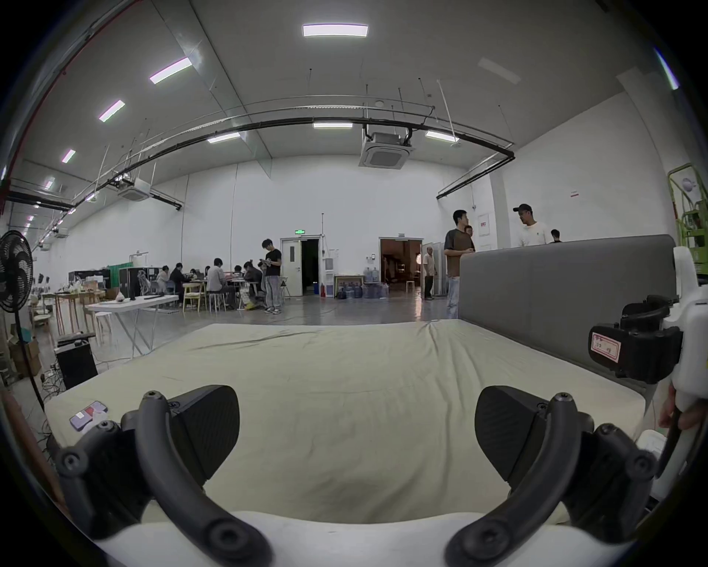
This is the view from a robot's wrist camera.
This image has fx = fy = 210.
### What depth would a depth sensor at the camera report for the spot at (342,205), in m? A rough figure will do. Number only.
7.1

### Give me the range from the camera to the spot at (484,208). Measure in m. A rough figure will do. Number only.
6.8

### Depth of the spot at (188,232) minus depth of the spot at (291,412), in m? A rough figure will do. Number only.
6.0

